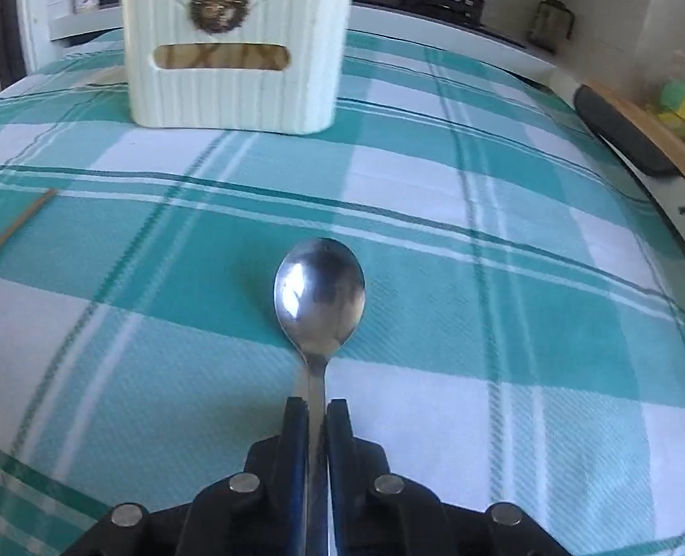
Depth to pixel <288, 351>, please. Reply in plain English.

Approximately 14.0 centimetres.

how far pixel <9, 211> from the steel spoon at <319, 294>
Reply in plain English.

Around 20.9 centimetres.

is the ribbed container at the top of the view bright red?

no, it's off-white

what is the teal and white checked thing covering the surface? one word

tablecloth

Which is closer to where the photo was taken from, the steel spoon at <319, 294> or pixel <552, 215>? Reply in plain English.

Going with the steel spoon at <319, 294>.

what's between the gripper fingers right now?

a metal spoon's handle

